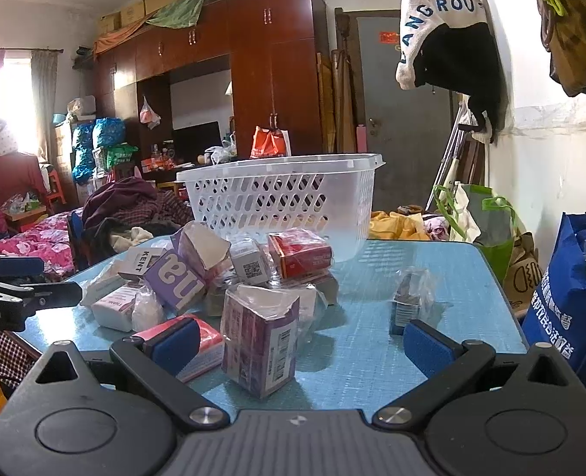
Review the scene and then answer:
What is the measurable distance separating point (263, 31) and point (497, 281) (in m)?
2.748

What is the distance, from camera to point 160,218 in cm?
148.7

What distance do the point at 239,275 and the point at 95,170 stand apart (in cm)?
334.9

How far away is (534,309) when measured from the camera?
0.526m

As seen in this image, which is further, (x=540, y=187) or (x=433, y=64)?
(x=433, y=64)

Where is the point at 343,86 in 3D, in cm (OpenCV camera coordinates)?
(43.5, -135.0, 260.2)

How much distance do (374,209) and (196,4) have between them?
8.534 feet

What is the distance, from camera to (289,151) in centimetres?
253.6

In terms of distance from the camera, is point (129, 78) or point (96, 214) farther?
point (129, 78)

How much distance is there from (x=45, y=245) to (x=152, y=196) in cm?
65.4

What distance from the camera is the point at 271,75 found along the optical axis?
2.423 metres

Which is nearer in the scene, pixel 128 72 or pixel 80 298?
pixel 80 298

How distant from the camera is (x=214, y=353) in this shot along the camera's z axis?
0.212m

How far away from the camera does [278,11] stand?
2219 millimetres

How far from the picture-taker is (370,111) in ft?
8.436

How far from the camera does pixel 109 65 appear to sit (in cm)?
287.4

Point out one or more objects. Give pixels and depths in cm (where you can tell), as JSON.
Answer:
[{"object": "blue shopping bag", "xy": [582, 290]}, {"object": "purple wrapped box", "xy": [260, 341], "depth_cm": 16.5}, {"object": "small wrapped bottle", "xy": [410, 298], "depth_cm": 22.8}]

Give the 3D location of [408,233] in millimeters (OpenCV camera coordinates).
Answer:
(428, -17, 1145)
